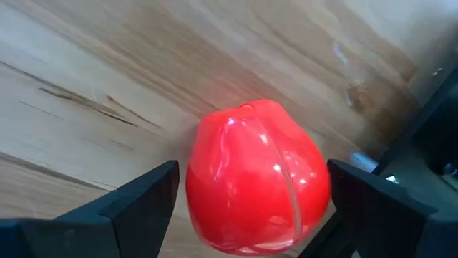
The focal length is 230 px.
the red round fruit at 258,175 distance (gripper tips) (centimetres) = 3.1
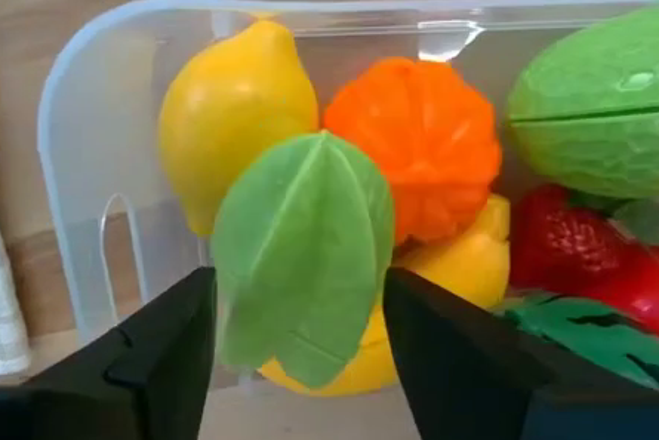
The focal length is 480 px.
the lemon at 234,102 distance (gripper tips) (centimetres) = 4.9
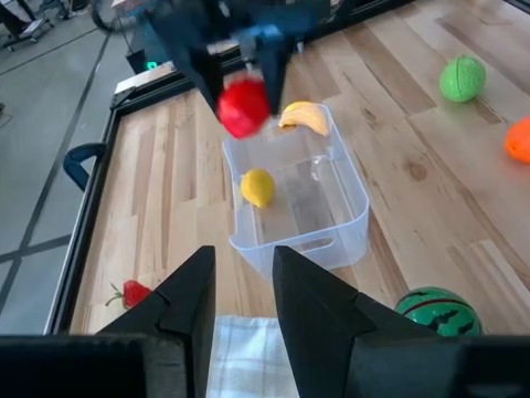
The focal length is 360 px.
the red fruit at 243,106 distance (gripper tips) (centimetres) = 25.7
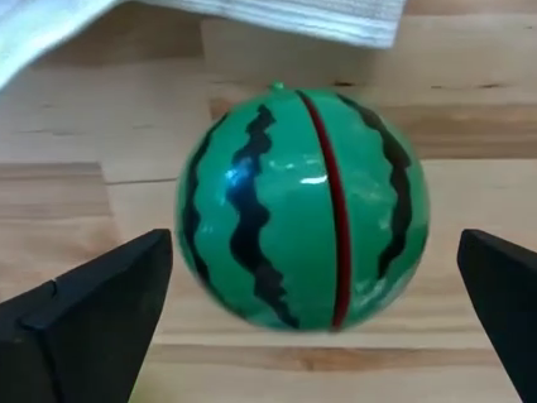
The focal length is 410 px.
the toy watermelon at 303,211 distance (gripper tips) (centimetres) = 3.4
